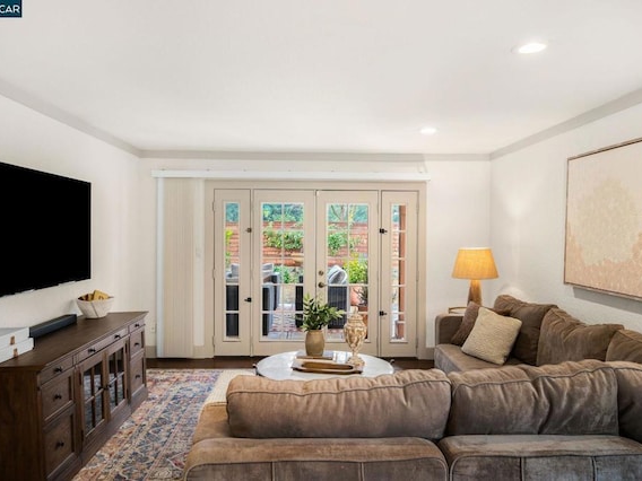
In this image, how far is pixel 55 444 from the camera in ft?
8.71

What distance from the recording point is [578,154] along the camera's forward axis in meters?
3.83

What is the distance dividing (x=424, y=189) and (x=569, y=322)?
2.54 meters

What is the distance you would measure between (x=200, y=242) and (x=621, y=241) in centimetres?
410

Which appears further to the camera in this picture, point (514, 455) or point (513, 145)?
point (513, 145)

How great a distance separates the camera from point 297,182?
18.1 feet

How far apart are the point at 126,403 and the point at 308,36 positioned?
120 inches

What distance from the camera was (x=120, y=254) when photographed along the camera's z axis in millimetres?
4938

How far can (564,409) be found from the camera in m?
1.59

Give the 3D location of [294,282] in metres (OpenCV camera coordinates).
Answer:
(-0.31, 0.50, 5.57)

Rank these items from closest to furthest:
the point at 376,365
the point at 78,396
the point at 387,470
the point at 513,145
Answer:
the point at 387,470 < the point at 78,396 < the point at 376,365 < the point at 513,145

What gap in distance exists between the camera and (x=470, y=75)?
2838mm

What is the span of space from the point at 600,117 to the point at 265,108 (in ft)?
8.21

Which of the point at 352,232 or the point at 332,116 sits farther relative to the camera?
the point at 352,232

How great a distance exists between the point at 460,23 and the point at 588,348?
6.98ft

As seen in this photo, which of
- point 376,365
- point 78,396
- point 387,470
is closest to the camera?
point 387,470

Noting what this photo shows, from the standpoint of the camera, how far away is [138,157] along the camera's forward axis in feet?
17.6

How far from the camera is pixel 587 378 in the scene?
1.65 m

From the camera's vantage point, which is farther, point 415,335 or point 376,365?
point 415,335

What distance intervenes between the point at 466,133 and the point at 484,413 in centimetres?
345

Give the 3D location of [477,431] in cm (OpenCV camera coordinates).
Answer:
(52, 63, 157)

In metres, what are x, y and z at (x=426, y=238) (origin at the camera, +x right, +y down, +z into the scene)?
(1.24, -0.02, 5.59)

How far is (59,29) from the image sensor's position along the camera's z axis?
2.21 m
